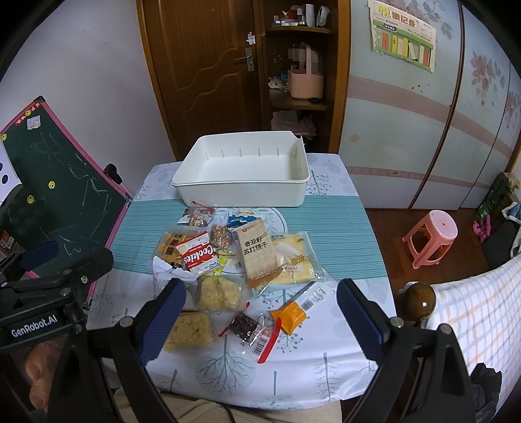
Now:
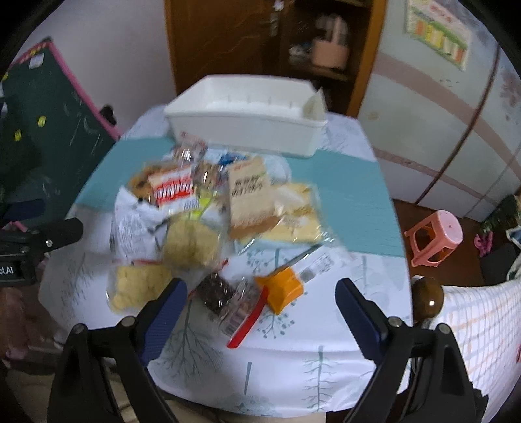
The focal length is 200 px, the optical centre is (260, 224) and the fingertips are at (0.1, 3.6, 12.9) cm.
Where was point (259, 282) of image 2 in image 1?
[273, 315]
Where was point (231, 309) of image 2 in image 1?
[256, 336]
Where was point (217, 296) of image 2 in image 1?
[245, 329]
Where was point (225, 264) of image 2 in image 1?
[248, 305]
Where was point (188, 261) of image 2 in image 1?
[220, 307]
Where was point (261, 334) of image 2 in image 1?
[280, 350]
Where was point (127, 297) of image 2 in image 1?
[177, 339]
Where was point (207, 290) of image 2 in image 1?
[238, 325]
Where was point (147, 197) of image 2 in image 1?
[178, 262]
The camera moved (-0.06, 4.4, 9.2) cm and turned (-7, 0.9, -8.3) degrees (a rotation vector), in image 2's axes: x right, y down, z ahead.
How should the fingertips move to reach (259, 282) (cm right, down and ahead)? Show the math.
Match in image 1: (273, 315)
Lens distortion: small
Corrected for the turn = (273, 315) rotated by (7, -0.9, 8.3) degrees = (258, 288)
Disparity in y = 288 - 282 = 6 px, too small to triangulate
Estimated depth: about 23.6 cm
Right of the camera: about -0.2 cm
Down from the camera: about 7.1 cm
From the fingertips = (right, down, depth) - fingertips = (-0.2, 7.1, 23.6) - (0.1, 3.6, 12.9) = (-0.3, 3.5, 10.7) cm
Between the fingers? no
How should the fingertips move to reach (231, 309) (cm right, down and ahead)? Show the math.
Match in image 1: (256, 336)
Lens distortion: too large to triangulate
Estimated depth: about 22.1 cm
Right of the camera: about -3.5 cm
Down from the camera: about 10.2 cm
From the fingertips = (right, down, depth) - fingertips = (-3.5, 10.2, 22.1) - (0.1, 3.6, 12.9) = (-3.6, 6.6, 9.2) cm
Between the fingers? no
